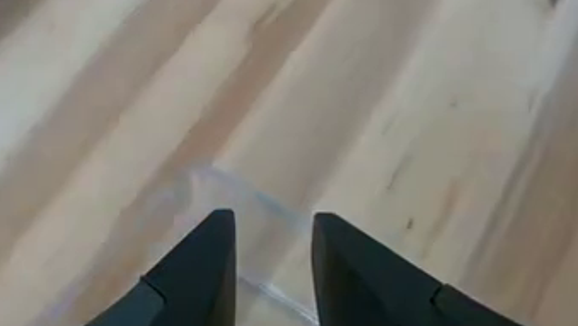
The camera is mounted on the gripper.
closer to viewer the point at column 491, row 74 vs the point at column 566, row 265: the point at column 566, row 265
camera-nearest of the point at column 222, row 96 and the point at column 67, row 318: the point at column 67, row 318
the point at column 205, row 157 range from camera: 8.5 inches
